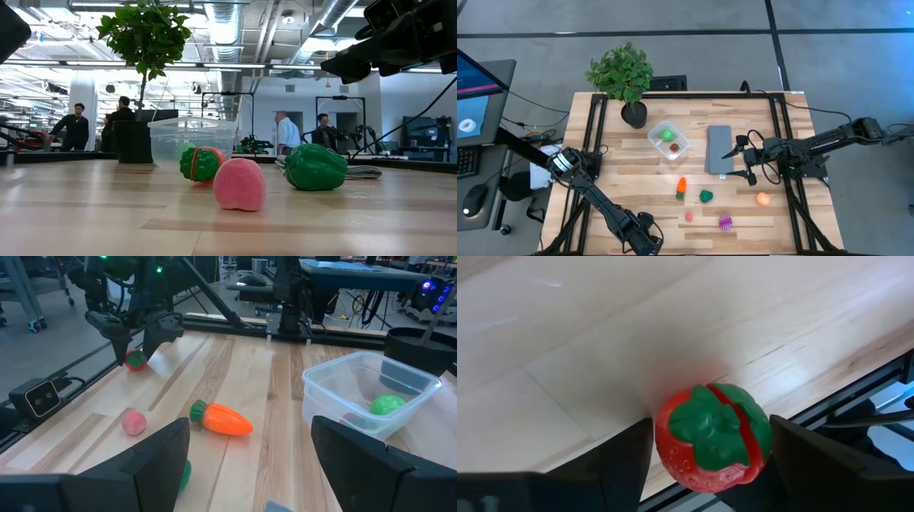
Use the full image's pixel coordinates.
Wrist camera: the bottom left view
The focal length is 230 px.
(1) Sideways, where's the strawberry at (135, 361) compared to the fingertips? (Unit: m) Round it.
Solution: Left 0.20 meters.
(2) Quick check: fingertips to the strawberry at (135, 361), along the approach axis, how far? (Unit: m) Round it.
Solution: Approx. 0.35 meters.
